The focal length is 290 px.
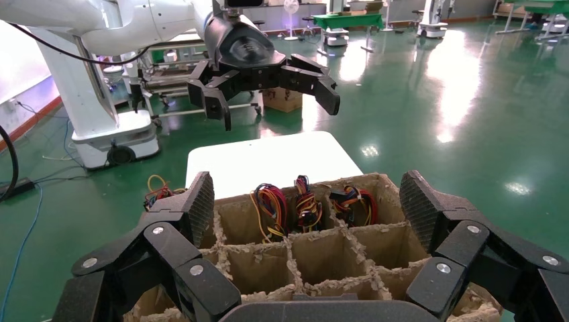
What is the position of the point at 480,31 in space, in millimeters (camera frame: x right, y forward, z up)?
(4465, 6712, 3062)

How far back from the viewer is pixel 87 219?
6.535 ft

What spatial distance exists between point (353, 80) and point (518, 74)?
238.2cm

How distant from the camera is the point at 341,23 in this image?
5688 millimetres

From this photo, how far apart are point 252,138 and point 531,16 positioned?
8.09m

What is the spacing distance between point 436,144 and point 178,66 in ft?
9.57

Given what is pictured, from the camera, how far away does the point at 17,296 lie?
1.53 meters

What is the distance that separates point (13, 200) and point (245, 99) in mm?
2400

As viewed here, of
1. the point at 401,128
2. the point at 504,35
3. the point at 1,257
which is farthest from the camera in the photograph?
the point at 504,35

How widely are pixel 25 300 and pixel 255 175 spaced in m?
1.52

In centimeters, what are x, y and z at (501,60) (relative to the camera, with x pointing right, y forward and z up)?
(351.0, 474.8, 170.4)

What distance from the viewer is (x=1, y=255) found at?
1759mm

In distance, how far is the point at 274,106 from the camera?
334.7 centimetres

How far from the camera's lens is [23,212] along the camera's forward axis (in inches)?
81.79

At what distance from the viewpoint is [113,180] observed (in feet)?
7.73

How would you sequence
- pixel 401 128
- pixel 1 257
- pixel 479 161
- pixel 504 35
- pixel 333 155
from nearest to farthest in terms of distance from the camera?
pixel 333 155
pixel 1 257
pixel 479 161
pixel 401 128
pixel 504 35

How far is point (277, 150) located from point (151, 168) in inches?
69.73

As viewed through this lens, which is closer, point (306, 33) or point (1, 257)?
point (1, 257)

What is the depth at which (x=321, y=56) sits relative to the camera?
535.2 centimetres

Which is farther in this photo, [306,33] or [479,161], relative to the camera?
[306,33]

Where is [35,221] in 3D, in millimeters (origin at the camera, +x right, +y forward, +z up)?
(-1742, 2002, -395)

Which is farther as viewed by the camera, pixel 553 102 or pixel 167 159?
pixel 553 102

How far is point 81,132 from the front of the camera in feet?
7.50
